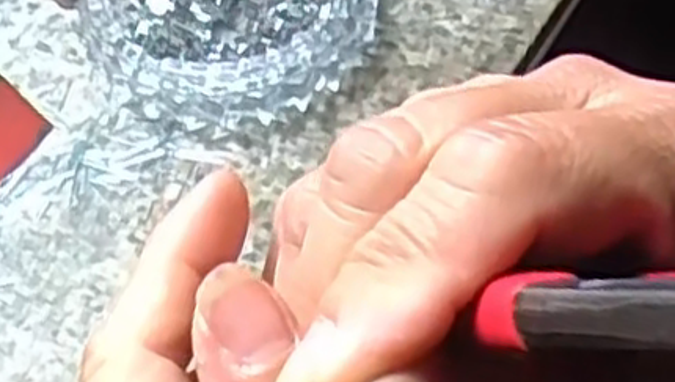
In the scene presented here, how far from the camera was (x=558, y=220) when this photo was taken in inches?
5.70

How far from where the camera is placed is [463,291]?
14.1cm

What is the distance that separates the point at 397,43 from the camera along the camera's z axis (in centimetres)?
46.1

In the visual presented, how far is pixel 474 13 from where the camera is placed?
470mm

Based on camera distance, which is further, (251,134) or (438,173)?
(251,134)

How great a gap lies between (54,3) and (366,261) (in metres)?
0.381

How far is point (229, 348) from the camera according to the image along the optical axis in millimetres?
160

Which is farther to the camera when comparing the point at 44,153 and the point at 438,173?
the point at 44,153

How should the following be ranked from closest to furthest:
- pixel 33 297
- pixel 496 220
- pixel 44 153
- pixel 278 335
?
pixel 496 220 → pixel 278 335 → pixel 33 297 → pixel 44 153

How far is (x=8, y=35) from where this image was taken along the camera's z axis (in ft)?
1.576

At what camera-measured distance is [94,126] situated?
44.0 centimetres

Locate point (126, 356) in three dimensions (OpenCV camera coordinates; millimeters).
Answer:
(-32, 25, 159)

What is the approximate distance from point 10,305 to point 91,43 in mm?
121

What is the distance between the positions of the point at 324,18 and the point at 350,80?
29 mm

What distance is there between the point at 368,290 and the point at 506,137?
2.8 centimetres

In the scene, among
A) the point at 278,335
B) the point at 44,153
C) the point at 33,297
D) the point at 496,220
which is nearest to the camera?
the point at 496,220

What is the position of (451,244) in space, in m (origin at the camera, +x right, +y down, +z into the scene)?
(0.015, 0.007, 0.141)

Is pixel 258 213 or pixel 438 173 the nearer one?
pixel 438 173

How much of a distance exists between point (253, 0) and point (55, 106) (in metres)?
0.099

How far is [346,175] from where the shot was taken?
155mm

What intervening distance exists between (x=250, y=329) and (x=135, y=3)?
0.328 m

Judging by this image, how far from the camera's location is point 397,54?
456 mm

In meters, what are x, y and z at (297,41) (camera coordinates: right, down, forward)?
(-0.017, -0.062, 0.438)
